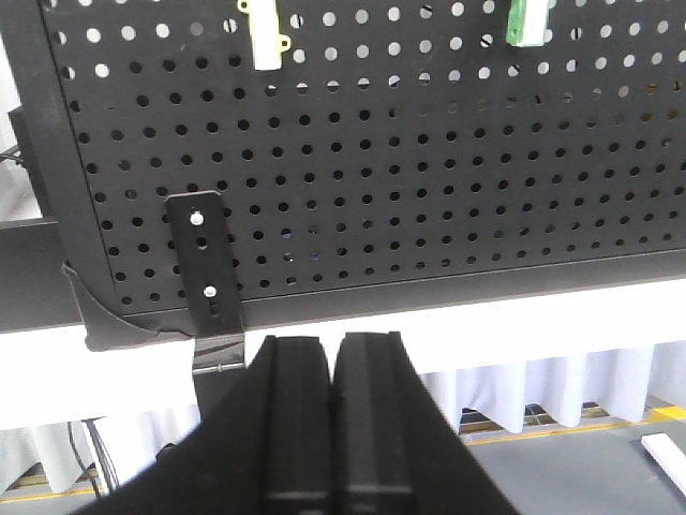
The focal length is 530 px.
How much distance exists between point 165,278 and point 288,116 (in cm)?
11.9

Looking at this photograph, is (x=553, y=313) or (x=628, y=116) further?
(x=553, y=313)

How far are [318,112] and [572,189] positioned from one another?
0.159m

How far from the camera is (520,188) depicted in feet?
1.018

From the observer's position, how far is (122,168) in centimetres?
28.2

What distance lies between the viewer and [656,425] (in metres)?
1.342

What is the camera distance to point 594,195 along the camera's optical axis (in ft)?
1.045

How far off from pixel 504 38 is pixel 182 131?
0.173 meters

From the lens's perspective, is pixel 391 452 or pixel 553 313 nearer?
pixel 391 452

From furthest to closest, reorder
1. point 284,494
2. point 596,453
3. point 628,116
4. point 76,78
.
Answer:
1. point 596,453
2. point 628,116
3. point 76,78
4. point 284,494

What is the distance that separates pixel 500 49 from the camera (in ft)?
0.904

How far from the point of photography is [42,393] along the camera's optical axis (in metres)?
0.309

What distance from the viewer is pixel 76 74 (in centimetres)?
25.8

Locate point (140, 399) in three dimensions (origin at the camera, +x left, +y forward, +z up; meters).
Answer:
(0.110, 0.309, -0.096)

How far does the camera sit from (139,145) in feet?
0.905

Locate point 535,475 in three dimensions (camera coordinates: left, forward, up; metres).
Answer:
(-0.475, 1.236, -0.559)

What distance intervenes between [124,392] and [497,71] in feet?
0.902
